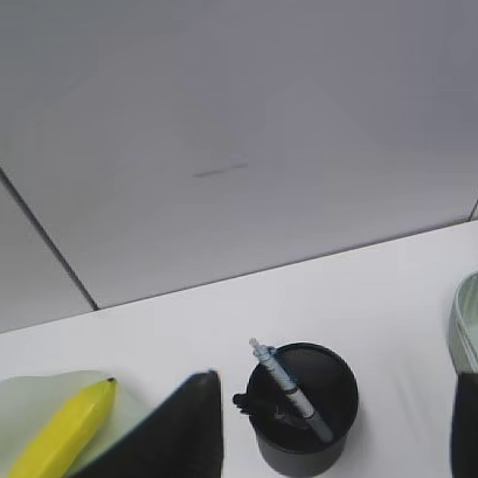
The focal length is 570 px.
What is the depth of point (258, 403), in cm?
41.2
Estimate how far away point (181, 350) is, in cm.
53.5
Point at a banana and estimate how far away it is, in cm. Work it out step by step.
Location: (50, 452)
Edge pixels: (34, 438), (69, 466)
Size in pixels = √((69 - 34)² + (466 - 438)²) = 45 px
Physical size ≈ 3.4 cm
Depth = focal length · physical size / size in pixels = 570 · 3.4 / 45 = 43.1 cm
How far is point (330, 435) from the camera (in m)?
0.430
